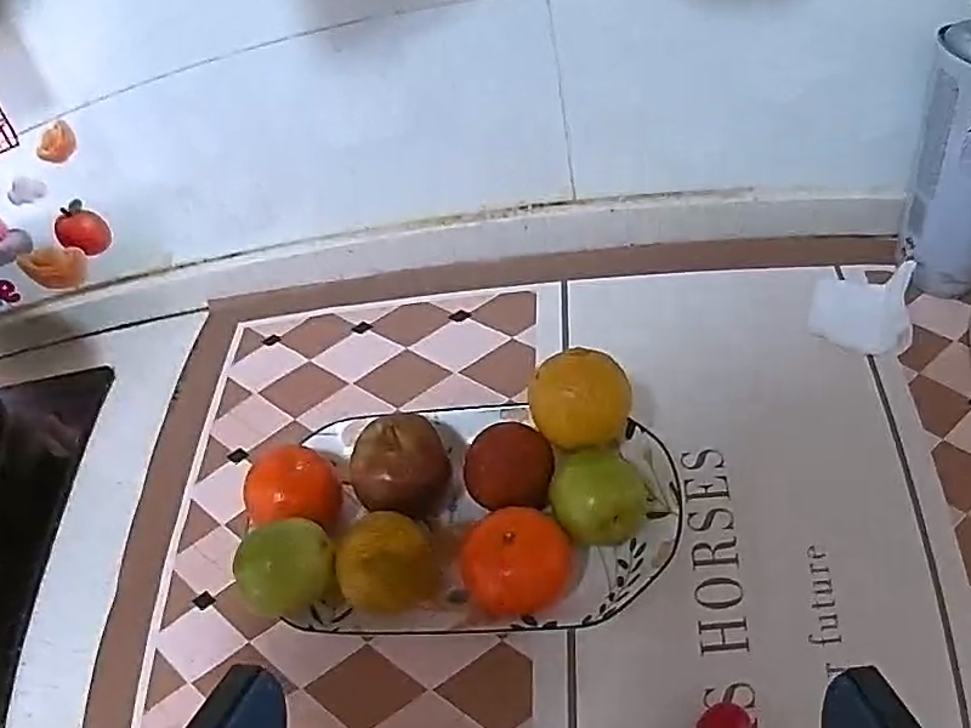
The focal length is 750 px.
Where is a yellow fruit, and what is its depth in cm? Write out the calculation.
Position in the image: (578, 401)
Endpoints: (528, 407), (631, 391)
Apparent size = sqrt((631 - 528)^2 + (407 - 391)^2) = 104 px
Physical size: about 6.2 cm
Distance = focal length * physical size / apparent size = 750 * 6.2 / 104 = 44.7 cm
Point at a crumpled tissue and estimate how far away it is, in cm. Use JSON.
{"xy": [856, 310], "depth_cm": 53.3}
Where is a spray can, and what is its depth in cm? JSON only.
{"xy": [969, 157], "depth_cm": 43.9}
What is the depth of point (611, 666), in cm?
42.1
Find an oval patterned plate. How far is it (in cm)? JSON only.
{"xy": [640, 581], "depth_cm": 42.1}
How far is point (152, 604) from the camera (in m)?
0.479
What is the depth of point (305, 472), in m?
0.453
